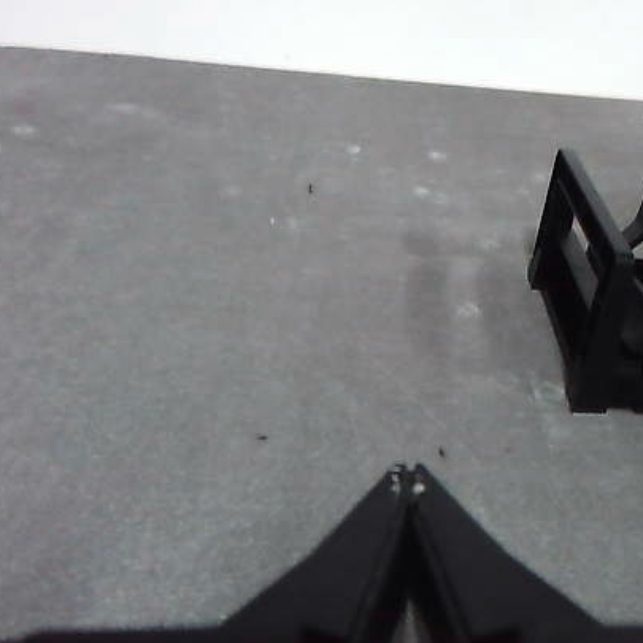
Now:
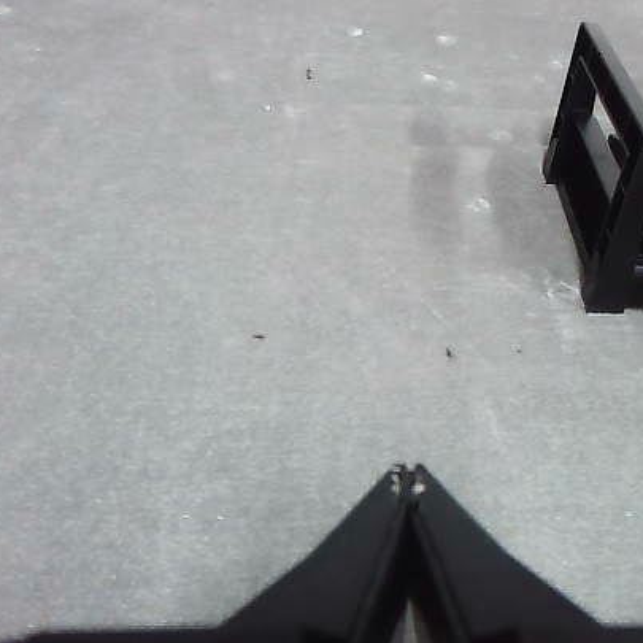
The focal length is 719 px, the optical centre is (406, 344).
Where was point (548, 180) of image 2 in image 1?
[533, 286]
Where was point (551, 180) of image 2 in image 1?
[536, 286]
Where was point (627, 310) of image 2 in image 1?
[610, 410]
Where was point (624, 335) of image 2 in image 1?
[607, 434]
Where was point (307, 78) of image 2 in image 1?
[309, 192]
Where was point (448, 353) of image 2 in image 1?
[440, 452]
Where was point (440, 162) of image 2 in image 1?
[432, 270]
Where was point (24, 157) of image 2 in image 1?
[45, 269]
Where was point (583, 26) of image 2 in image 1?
[560, 152]
